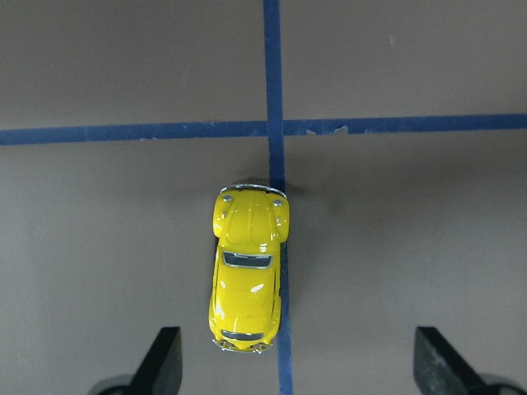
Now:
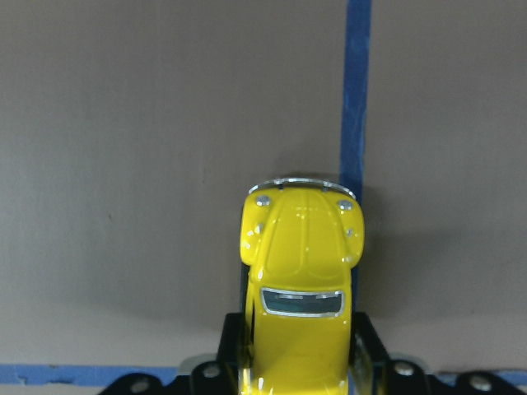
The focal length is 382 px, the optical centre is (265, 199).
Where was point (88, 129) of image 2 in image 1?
[128, 320]
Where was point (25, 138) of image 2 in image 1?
[92, 327]
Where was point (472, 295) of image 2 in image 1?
out of view
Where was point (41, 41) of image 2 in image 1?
[97, 275]
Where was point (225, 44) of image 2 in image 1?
[204, 271]
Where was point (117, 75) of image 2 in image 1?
[143, 291]
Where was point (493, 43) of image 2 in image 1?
[364, 262]
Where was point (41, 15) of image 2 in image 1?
[96, 261]
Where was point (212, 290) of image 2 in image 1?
out of view
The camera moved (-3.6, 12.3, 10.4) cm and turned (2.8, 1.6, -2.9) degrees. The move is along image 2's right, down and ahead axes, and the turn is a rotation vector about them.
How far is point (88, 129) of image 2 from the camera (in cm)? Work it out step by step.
Same point in image 1: (128, 320)
Lens distortion: small
Corrected for the turn = (128, 320) rotated by (-2.8, -1.6, 2.9) degrees = (107, 335)
Disparity in y = 335 - 129 = 206 px
Pixels from centre = 335 - 199 = 136 px
Depth = (focal length * move down - pixels from centre * move ahead) / disparity = (382 * 12.3 - 136 * 10.4) / 206 = (4698.6 - 1414.4) / 206 = 3284.2 / 206 = 15.9 cm
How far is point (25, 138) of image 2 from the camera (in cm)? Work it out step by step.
Same point in image 1: (92, 327)
Lens distortion: small
Corrected for the turn = (92, 327) rotated by (-2.8, -1.6, 2.9) degrees = (69, 340)
Disparity in y = 340 - 138 = 202 px
Pixels from centre = 340 - 199 = 141 px
Depth = (focal length * move down - pixels from centre * move ahead) / disparity = (382 * 12.3 - 141 * 10.4) / 202 = (4698.6 - 1466.4) / 202 = 3232.2 / 202 = 16.0 cm
